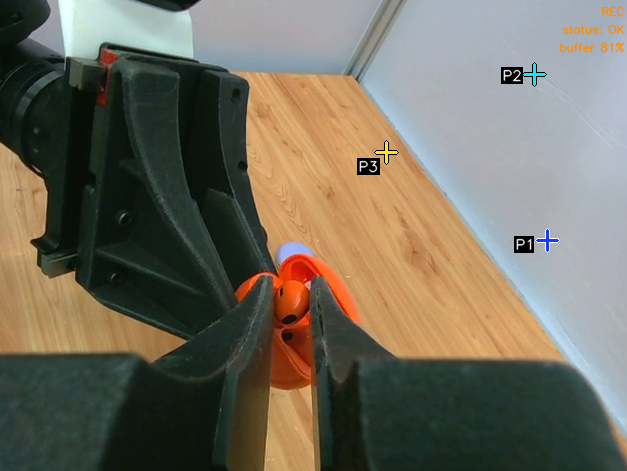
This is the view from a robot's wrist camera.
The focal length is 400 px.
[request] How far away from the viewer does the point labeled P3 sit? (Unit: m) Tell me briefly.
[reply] The point labeled P3 sits about 0.753 m away.
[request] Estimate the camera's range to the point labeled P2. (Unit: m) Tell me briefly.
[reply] That's 0.610 m.
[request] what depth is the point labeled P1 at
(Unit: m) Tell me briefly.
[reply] 0.645 m.
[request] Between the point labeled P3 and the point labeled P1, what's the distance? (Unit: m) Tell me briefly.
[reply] About 0.311 m.
